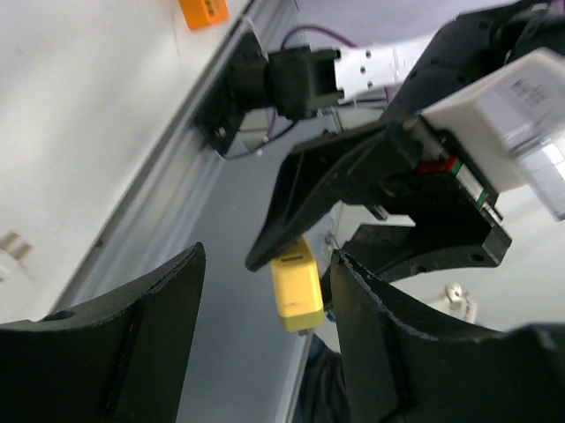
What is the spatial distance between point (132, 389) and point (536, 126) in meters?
0.14

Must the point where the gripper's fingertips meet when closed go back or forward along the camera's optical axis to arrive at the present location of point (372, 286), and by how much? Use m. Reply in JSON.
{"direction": "back", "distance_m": 0.050}

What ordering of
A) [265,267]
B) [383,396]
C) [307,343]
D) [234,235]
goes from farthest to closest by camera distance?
[307,343], [265,267], [234,235], [383,396]

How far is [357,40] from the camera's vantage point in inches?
26.76

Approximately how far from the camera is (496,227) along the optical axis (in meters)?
0.17

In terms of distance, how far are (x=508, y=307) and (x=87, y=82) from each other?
1.27 metres

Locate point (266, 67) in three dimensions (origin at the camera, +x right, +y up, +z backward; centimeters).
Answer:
(-1.9, 18.6, -43.7)

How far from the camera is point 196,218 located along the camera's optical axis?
43.9 cm

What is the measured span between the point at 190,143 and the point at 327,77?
18.4 centimetres

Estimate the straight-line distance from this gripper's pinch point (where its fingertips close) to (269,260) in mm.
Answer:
54

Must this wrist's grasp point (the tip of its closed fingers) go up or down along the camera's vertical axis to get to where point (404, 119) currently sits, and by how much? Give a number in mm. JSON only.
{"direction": "up", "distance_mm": 61}

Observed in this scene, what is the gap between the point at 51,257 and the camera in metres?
0.29

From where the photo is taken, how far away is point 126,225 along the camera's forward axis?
1.146ft

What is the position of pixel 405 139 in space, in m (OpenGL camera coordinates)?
(0.052, 0.031, -0.145)

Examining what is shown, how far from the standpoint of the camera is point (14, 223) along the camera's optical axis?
261 mm

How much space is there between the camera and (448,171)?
0.16 m

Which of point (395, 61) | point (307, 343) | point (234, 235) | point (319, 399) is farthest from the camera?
point (319, 399)

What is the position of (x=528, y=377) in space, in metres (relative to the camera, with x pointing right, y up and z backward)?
(0.026, -0.017, -0.036)

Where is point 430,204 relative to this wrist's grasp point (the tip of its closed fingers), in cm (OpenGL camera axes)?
(8.7, 2.2, -3.7)

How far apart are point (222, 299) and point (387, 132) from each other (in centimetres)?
40.5

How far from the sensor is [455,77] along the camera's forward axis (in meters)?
0.19

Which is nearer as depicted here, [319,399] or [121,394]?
[121,394]

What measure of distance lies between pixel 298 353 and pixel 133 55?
0.64 metres

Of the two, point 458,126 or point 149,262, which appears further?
point 149,262

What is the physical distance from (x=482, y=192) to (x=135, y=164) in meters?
0.32

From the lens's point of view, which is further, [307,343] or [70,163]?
[307,343]

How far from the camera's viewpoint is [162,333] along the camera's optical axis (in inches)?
3.84
